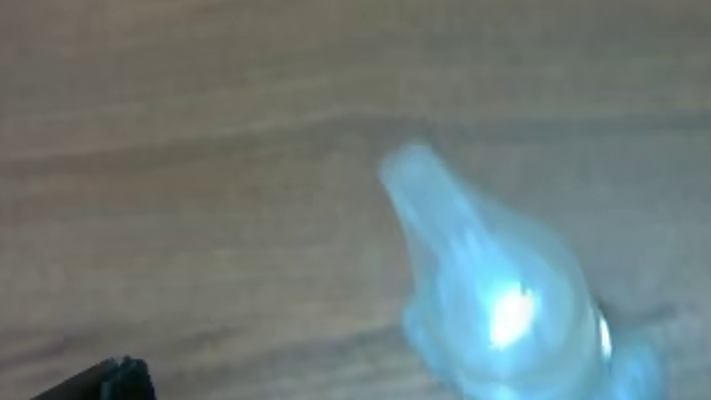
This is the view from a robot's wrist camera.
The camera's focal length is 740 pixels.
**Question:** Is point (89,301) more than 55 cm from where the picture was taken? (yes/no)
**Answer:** No

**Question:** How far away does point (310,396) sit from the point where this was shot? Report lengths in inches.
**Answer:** 12.9 in.

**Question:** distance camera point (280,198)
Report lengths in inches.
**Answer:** I'd estimate 14.4 in.

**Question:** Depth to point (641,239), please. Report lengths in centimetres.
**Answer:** The camera is 30.4 cm from point (641,239).

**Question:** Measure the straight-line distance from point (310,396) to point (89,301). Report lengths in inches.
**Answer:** The distance is about 4.7 in.

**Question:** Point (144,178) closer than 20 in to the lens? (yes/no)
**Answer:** Yes

